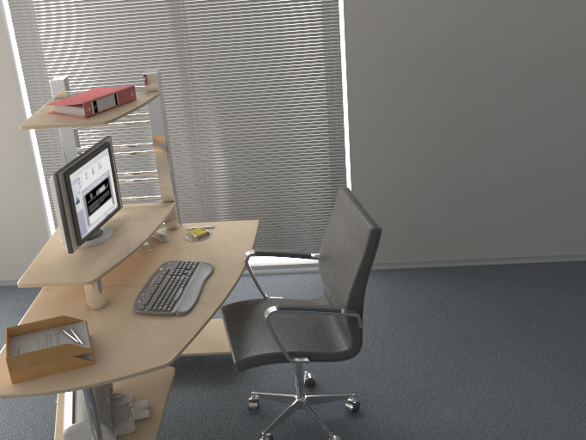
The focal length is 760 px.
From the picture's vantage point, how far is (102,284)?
324 centimetres

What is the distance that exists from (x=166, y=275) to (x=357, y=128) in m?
1.71

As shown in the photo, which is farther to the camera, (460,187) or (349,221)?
(460,187)

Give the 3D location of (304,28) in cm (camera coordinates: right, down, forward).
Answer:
(7, -112, 445)

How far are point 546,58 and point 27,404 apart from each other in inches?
135

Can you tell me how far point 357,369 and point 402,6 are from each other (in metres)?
2.02

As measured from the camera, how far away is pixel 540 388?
3.76m

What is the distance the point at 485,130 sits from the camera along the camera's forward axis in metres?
4.61

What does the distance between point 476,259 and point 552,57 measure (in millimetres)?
1328

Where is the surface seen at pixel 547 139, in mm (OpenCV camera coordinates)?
(1509, -478, 4623)

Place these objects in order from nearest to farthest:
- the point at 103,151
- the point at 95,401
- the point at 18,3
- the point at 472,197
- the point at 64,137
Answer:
the point at 95,401, the point at 103,151, the point at 64,137, the point at 18,3, the point at 472,197

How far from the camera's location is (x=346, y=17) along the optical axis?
14.3ft

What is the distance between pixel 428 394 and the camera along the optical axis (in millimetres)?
3773

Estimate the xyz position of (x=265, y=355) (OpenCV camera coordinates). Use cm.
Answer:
(-12, 56, 319)

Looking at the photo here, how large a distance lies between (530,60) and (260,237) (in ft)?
6.43

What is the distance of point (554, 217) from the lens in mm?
4827

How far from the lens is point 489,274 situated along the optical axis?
482cm

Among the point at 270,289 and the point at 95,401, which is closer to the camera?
the point at 95,401

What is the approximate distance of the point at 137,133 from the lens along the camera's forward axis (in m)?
4.74

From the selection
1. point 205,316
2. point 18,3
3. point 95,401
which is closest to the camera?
point 95,401

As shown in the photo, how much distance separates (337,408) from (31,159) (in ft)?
8.21

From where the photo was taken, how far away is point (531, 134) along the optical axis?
4.61 meters

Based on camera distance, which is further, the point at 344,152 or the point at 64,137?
the point at 344,152
